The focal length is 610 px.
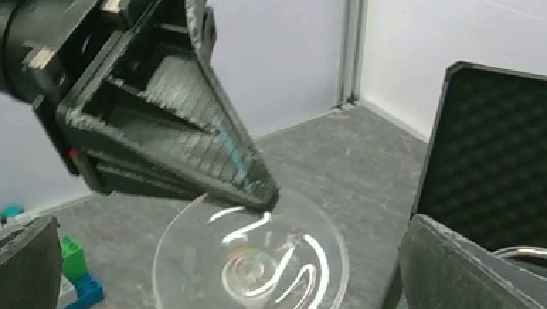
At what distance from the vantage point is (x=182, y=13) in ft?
0.883

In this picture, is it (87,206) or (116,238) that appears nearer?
(116,238)

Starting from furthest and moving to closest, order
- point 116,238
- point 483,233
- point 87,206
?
point 87,206
point 116,238
point 483,233

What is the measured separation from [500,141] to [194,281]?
57.5 cm

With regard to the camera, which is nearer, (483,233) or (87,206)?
(483,233)

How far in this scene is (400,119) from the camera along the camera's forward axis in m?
1.063

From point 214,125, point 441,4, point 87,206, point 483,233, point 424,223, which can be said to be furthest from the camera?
point 441,4

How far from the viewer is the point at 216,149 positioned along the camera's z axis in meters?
0.234

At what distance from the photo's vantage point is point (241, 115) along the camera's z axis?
1.061 meters

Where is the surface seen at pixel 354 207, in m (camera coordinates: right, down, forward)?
(0.111, 0.074, 0.854)

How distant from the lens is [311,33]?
3.481 ft

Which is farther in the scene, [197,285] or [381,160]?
[381,160]

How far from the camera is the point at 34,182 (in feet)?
2.921

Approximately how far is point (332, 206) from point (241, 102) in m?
0.285

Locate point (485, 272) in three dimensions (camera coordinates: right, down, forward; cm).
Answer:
(3.6, 2.0, 10.6)

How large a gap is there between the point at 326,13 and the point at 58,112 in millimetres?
878

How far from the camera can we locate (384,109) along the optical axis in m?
1.104

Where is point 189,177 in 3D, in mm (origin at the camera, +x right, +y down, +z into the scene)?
(-32, 9, 227)

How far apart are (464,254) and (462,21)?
860 millimetres

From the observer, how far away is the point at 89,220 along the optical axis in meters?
0.822

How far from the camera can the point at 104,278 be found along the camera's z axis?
72.9 centimetres

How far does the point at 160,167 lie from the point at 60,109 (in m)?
0.044
